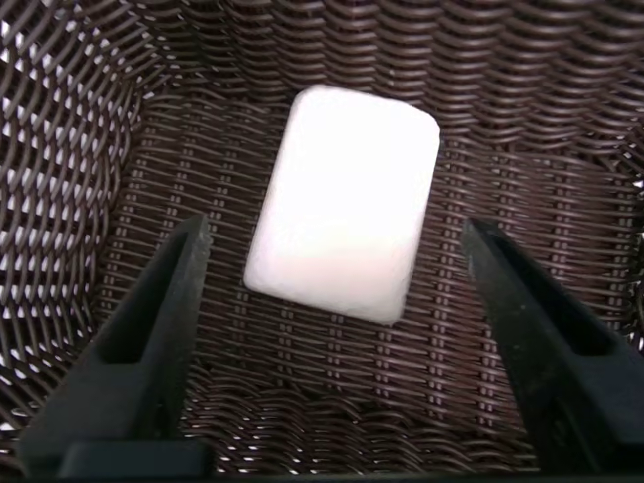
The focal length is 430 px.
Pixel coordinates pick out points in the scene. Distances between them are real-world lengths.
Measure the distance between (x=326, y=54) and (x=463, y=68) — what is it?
0.053 metres

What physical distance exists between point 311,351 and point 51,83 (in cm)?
15.4

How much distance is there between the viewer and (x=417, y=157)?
0.591ft

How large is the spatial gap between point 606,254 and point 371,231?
0.110 meters

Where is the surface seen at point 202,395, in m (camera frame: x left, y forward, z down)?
(0.052, 0.184, 0.066)

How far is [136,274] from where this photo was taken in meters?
0.201

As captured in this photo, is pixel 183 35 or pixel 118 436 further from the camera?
pixel 183 35

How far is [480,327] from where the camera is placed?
19.4cm

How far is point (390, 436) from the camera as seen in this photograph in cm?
18.0

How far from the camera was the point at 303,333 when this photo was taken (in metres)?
0.197

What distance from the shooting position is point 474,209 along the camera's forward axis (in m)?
0.203

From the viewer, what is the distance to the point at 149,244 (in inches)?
7.99

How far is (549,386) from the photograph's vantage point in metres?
0.081

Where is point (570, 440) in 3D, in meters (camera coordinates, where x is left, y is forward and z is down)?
(-0.042, 0.074, 0.034)

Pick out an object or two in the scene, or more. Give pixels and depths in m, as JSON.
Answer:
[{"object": "woven basket floor", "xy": [304, 376], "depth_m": 0.194}, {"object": "white block", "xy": [345, 202], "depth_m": 0.178}]

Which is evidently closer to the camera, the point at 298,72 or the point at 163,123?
the point at 298,72

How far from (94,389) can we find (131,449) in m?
0.016

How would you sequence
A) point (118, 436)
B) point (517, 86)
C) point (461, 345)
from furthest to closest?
1. point (461, 345)
2. point (517, 86)
3. point (118, 436)
